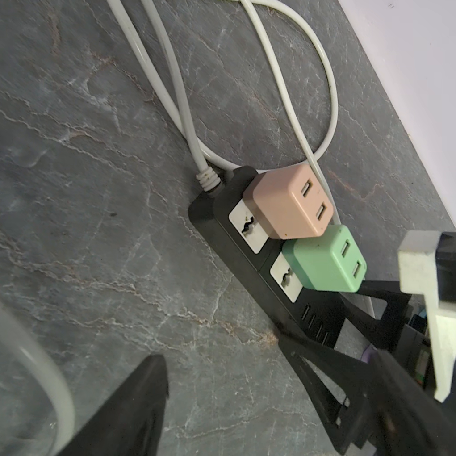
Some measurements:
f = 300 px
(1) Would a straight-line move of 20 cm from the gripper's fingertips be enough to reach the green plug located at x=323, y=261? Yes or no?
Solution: yes
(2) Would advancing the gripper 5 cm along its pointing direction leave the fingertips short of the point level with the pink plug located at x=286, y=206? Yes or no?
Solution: yes
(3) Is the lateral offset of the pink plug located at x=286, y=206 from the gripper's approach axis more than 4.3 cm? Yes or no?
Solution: no
